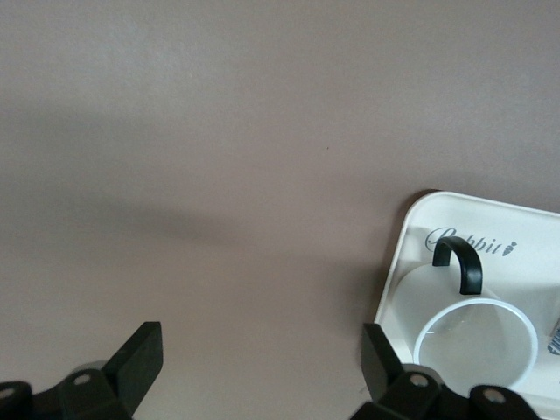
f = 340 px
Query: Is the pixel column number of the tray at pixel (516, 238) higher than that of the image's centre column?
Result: yes
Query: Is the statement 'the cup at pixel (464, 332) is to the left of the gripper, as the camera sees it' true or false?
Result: false
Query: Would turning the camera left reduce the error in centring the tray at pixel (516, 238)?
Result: no
